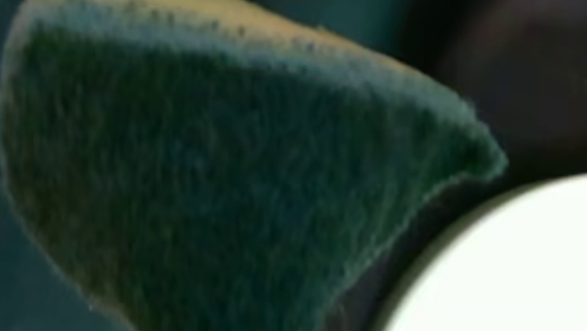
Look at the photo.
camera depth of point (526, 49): 24.8cm.
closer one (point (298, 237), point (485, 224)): Point (298, 237).
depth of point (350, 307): 24.5cm.
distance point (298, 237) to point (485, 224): 19.6cm.
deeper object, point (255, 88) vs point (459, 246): Point (459, 246).
